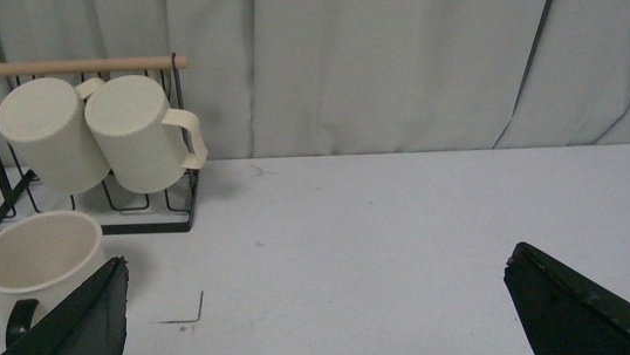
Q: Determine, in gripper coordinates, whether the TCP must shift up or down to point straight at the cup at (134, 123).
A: Down.
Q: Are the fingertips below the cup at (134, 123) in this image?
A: Yes.
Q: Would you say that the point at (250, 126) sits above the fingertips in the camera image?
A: Yes.
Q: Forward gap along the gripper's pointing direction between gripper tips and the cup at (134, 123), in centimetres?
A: 29.4 cm.
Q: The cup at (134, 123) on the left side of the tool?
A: Yes.
